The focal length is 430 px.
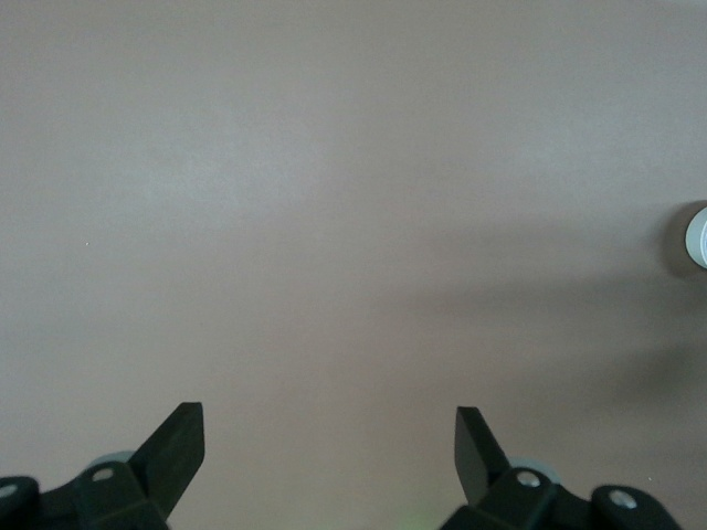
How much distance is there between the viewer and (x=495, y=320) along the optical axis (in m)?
0.65

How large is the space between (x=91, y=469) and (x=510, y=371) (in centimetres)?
64.3

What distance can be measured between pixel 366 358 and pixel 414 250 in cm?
18.2

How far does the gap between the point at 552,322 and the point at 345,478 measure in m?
0.41

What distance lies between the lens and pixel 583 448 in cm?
67.9

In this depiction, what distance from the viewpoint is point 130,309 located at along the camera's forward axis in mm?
651

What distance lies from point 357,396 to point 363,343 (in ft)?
0.29

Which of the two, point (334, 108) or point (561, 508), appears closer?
point (561, 508)

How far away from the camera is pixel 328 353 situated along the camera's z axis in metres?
0.66

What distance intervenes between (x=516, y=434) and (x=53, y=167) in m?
0.81

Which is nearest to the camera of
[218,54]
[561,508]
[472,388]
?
[561,508]

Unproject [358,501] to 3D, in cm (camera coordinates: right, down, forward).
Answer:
(0.2, 38.0, 69.7)

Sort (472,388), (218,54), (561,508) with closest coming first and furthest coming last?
1. (561,508)
2. (218,54)
3. (472,388)

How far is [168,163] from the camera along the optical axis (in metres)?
0.62

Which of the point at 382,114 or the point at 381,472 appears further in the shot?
the point at 381,472

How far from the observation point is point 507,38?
1.936ft

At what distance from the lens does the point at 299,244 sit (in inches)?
24.96

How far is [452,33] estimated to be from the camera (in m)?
0.59

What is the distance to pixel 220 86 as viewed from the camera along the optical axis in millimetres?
601

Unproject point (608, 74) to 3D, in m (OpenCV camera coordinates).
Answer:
(0.353, -0.275, 0.597)

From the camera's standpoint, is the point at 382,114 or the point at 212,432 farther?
the point at 212,432

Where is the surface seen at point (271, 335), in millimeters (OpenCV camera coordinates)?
(-131, 100, 655)

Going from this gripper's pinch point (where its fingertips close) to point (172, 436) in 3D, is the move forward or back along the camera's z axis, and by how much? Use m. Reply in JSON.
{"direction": "back", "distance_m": 0.038}

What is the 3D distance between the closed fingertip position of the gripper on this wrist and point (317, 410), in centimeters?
53.6

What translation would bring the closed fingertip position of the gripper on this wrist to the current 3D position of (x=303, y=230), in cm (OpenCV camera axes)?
(-6.9, -12.0, 46.7)

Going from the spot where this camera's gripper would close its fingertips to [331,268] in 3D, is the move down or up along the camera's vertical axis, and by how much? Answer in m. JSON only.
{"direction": "up", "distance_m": 0.064}

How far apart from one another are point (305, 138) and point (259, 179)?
0.09 metres
